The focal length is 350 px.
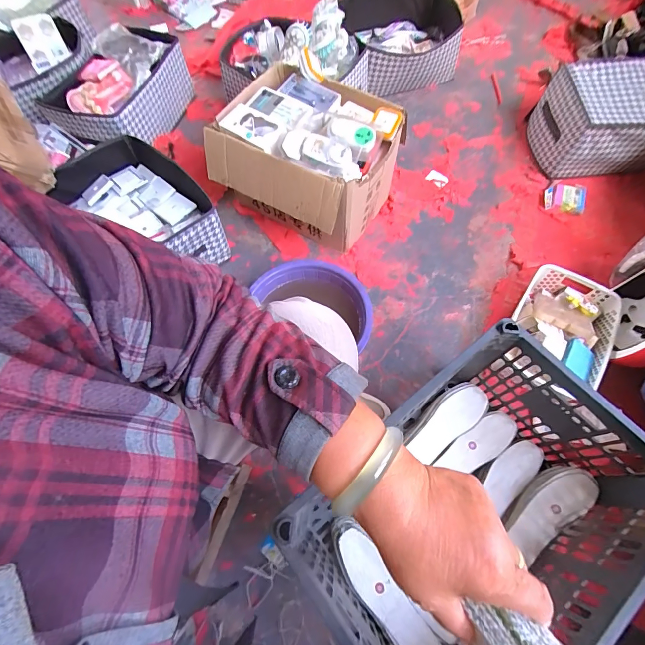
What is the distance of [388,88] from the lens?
124.4cm

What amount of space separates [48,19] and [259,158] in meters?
1.16

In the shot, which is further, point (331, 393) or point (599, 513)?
point (599, 513)

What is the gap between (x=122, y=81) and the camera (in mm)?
1178

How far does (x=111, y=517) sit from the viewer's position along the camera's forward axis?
0.655 ft

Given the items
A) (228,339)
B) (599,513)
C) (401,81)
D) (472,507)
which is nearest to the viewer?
(472,507)

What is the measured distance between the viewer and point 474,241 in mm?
1003

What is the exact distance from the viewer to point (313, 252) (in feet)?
3.26

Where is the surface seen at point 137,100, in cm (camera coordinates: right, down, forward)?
(-58.4, -70.2, 110.0)

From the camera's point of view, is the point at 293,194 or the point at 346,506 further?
the point at 293,194

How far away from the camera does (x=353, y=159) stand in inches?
30.19

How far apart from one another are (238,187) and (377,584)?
0.91 metres

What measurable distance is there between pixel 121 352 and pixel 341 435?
0.500ft

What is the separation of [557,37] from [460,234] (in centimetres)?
111.5

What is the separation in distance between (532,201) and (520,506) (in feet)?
2.80

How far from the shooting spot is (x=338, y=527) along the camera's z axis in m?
0.65

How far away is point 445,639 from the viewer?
578mm

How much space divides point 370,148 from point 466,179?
0.48 m

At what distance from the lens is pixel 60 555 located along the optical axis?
17.3cm

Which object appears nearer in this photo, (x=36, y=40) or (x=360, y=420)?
(x=360, y=420)

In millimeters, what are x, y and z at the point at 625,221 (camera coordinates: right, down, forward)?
(878, -293, 1006)

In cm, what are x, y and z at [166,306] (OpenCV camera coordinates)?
(-11.1, -1.1, 24.7)

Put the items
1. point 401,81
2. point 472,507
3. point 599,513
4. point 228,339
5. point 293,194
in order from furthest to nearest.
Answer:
point 401,81, point 293,194, point 599,513, point 228,339, point 472,507
